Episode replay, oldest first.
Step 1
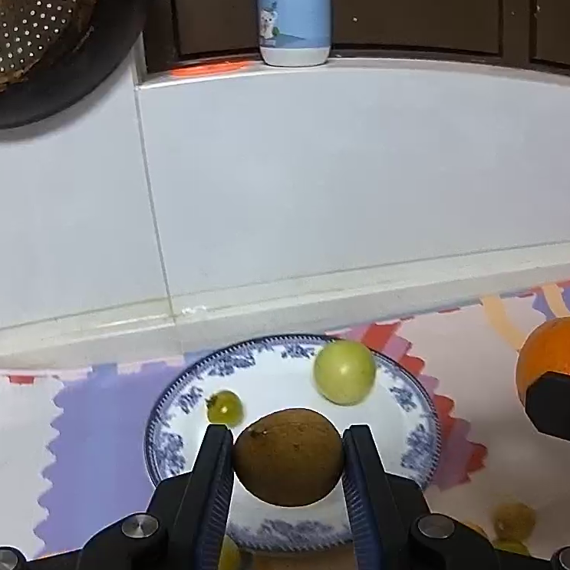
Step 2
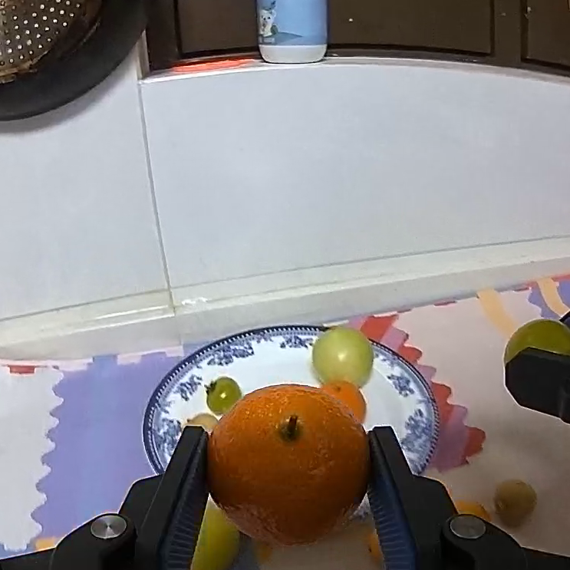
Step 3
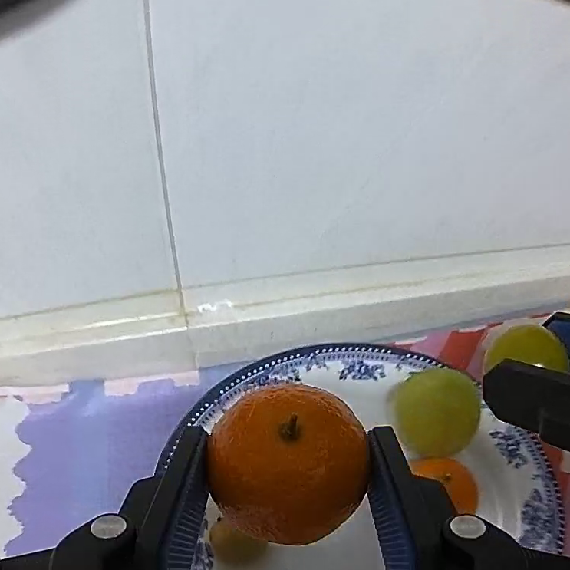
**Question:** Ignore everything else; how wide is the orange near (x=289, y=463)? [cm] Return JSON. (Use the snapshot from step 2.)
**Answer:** {"result_cm": 3.8}

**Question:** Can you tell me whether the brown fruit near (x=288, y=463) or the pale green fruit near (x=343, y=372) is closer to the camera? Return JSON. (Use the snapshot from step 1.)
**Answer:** {"result": "brown fruit"}

